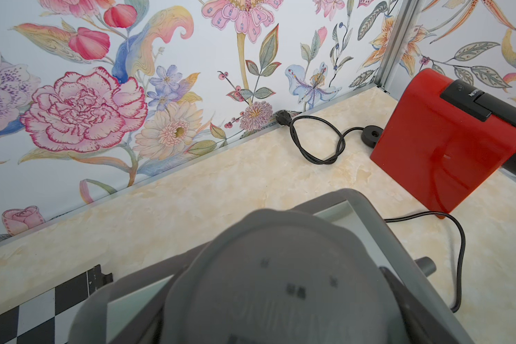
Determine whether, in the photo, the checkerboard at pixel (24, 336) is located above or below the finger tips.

Below

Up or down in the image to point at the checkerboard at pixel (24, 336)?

down

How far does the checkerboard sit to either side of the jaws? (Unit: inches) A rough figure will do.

left 12

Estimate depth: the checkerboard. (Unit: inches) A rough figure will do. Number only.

11

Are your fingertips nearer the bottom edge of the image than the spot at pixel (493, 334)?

Nope

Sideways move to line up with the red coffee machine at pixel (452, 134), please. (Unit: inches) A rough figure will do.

right 11

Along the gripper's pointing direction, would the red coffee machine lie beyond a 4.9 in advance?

Yep

